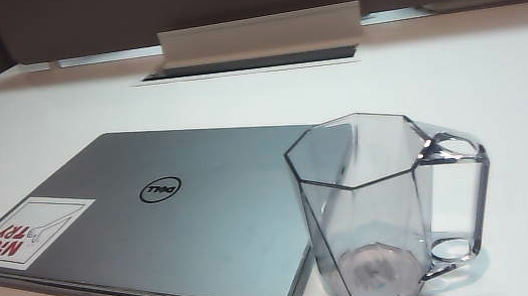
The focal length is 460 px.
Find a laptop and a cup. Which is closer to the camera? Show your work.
Laptop: pixel (151, 216), depth ≈ 39.5 cm
Cup: pixel (377, 216), depth ≈ 23.9 cm
Comparison: 23.9 < 39.5
Closer to the camera: cup
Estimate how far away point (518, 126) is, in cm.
41.7
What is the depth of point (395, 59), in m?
0.617
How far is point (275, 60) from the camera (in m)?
0.731
